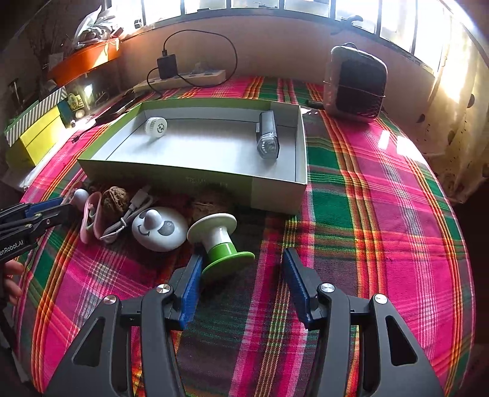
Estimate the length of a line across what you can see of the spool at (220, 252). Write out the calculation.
Real size ~ 3.7 cm
Edges: (203, 217), (231, 274)
Size in pixels = sqrt((231 - 203)**2 + (274 - 217)**2) = 64 px
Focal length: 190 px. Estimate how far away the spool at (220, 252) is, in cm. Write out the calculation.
Depth = focal length * real size / size in pixels = 190 * 3.7 / 64 = 11.0 cm
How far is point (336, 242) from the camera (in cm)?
13.1
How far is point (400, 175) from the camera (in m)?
0.19
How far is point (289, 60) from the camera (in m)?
0.39
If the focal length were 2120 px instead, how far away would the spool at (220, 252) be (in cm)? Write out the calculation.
Depth = focal length * real size / size in pixels = 2120 * 3.7 / 64 = 122.6 cm
